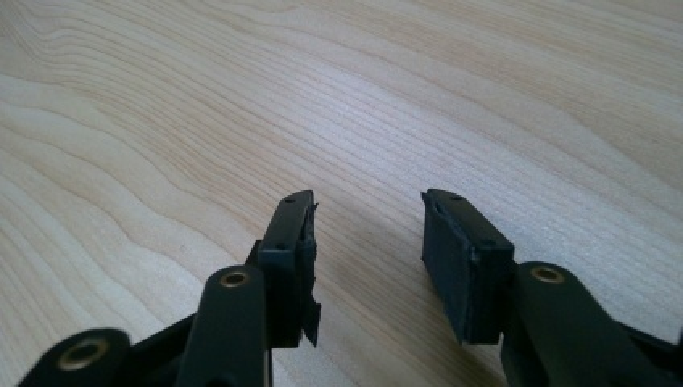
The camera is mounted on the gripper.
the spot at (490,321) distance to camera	0.07 m
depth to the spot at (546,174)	0.12 m
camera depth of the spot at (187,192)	0.14 m
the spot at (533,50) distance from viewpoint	0.13 m
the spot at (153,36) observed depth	0.19 m
